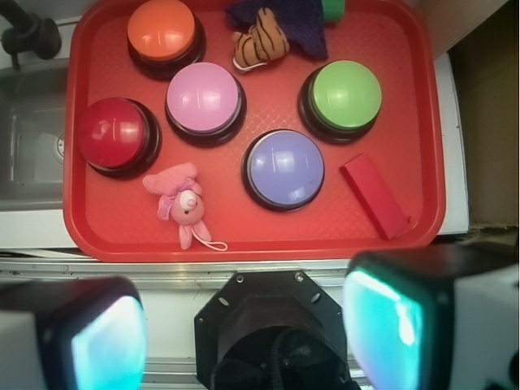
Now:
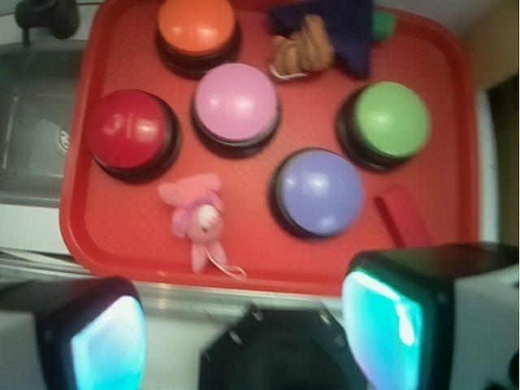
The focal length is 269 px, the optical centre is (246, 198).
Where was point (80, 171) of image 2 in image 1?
[77, 174]
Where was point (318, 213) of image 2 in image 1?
[287, 187]
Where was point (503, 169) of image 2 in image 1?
[468, 128]
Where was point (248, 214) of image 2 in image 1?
[226, 196]
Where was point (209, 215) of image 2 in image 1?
[188, 199]
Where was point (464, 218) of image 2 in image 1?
[430, 178]
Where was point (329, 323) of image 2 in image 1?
[304, 281]
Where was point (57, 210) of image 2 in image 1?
[61, 210]
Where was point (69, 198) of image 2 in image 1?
[70, 199]
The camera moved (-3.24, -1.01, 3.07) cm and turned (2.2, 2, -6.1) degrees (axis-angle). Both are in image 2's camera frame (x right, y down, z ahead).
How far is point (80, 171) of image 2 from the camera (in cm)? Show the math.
Same point in image 1: (77, 174)
Lens distortion: too large to triangulate
Depth ≈ 24.0 cm
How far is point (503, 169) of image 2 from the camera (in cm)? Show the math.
Same point in image 1: (468, 128)
Lens distortion: too large to triangulate
Depth ≈ 27.3 cm
